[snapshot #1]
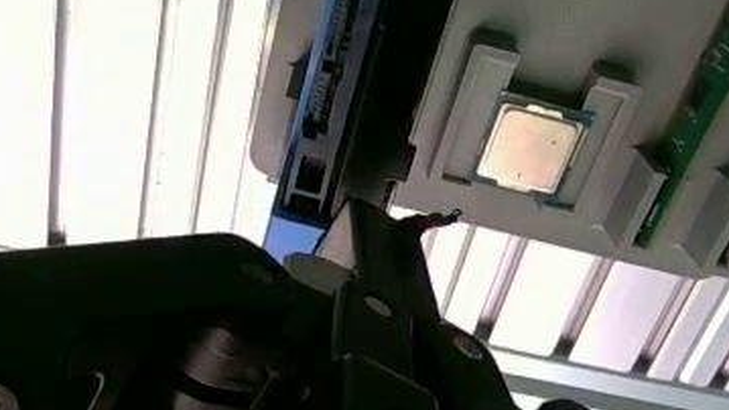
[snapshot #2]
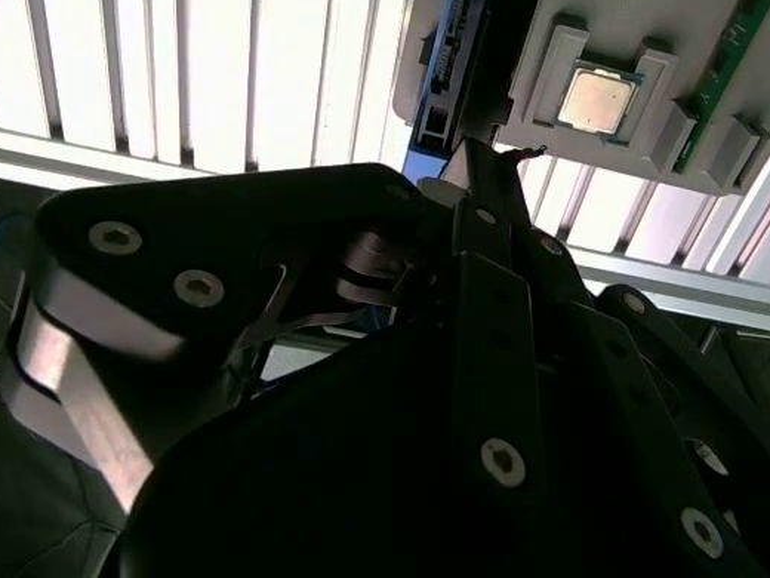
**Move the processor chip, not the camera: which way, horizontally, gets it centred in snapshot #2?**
left

